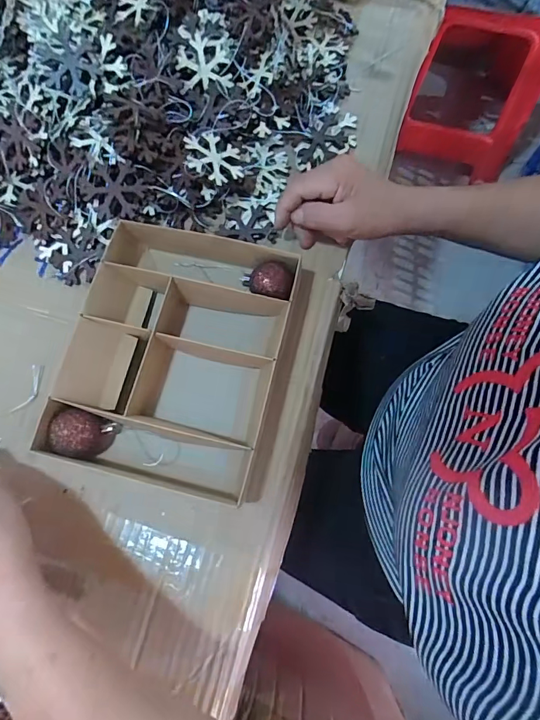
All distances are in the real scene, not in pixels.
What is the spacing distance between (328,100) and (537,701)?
478 mm

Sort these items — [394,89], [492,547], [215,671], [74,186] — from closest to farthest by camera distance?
[492,547] → [215,671] → [74,186] → [394,89]

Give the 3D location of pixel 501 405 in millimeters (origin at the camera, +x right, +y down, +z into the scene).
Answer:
(143, 28, 261)

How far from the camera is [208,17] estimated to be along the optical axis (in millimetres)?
412

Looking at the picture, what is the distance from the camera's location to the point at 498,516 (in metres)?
0.230

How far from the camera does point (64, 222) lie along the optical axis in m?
0.396

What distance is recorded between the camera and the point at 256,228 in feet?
1.312

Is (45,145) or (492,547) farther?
(45,145)

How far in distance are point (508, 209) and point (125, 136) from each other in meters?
0.342

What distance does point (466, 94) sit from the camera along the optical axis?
4.321ft

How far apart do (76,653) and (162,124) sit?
41.5cm

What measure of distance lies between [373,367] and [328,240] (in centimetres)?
21.3

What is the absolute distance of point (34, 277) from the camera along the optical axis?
0.404m

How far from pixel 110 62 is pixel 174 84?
0.202ft

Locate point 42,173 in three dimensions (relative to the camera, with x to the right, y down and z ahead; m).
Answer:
(-0.215, -0.177, 0.408)

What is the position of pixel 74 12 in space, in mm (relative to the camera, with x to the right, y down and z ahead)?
(-204, -363, 449)

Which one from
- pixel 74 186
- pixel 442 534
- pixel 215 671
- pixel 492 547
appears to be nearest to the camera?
pixel 492 547

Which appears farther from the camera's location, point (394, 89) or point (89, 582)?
point (394, 89)

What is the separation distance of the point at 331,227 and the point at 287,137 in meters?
0.128

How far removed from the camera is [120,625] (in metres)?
0.317

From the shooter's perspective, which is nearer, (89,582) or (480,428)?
(480,428)

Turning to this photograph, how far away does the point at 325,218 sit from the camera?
35.8 cm

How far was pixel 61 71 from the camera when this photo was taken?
0.387 metres
